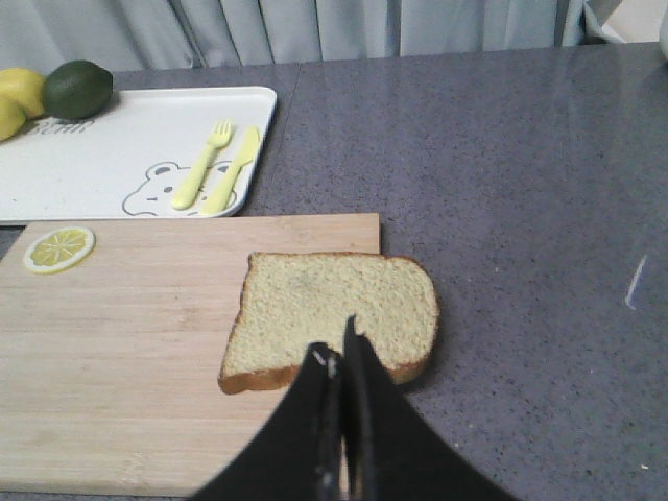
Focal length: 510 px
Work out how far the point at 312,398 is from the point at 54,460. Give it in centimetres.
My estimate is 29.7 centimeters.
How distant is the point at 365,127 from the point at 640,277? Give it in centimetres.
Best guess: 32.1 centimeters.
Quick one: depth of the point at 405,280? Give it in centimetres.
Maybe 37.0 centimeters.
